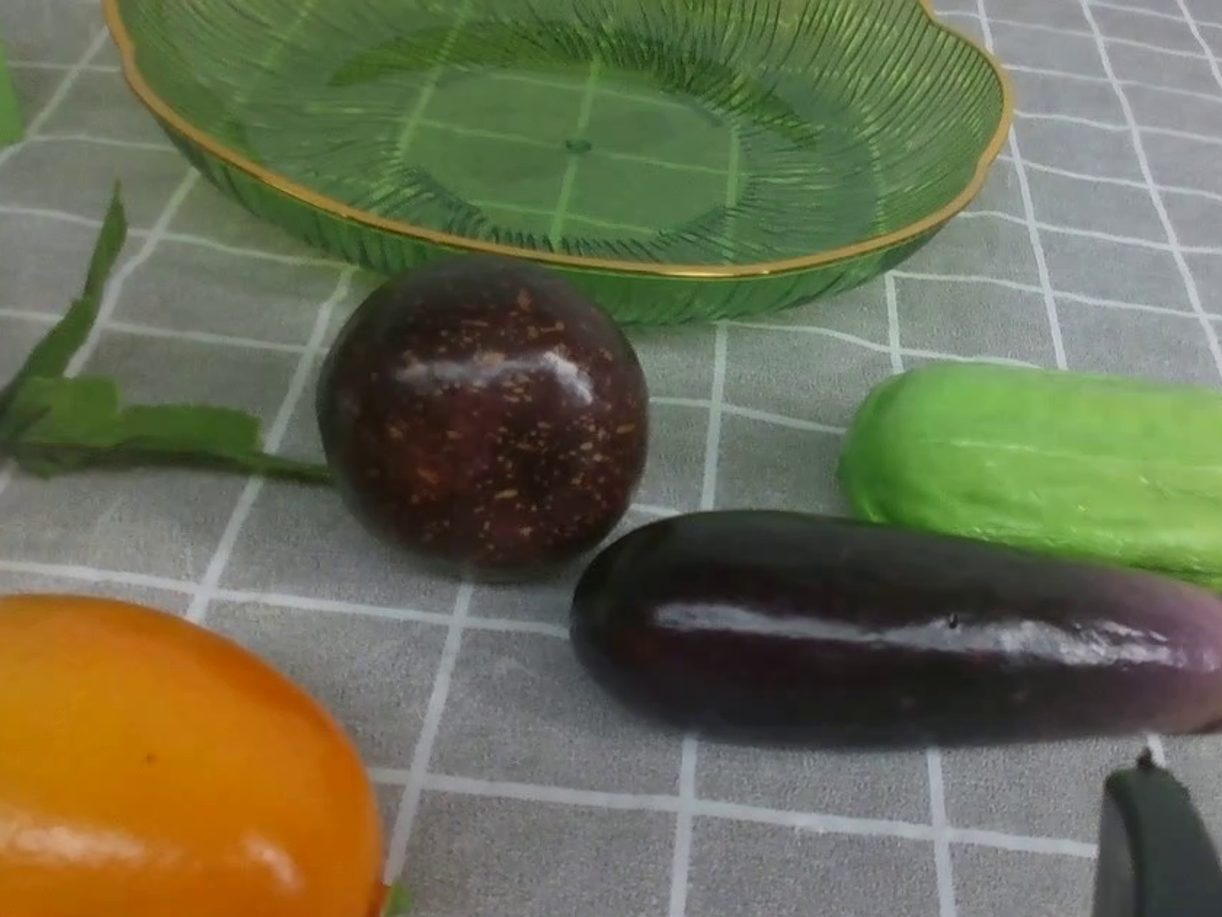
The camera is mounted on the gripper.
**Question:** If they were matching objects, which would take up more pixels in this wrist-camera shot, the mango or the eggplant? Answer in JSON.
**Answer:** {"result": "the mango"}

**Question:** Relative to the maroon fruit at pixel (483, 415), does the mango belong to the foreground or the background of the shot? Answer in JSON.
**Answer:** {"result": "the foreground"}

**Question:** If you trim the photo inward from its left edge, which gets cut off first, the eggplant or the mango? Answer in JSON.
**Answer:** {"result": "the mango"}

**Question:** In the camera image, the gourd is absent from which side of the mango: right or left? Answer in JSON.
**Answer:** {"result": "left"}

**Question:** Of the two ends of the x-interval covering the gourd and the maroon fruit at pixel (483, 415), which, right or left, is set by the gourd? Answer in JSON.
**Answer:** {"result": "right"}

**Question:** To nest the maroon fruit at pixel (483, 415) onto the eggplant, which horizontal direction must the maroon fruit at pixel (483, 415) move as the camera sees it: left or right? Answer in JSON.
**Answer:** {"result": "right"}

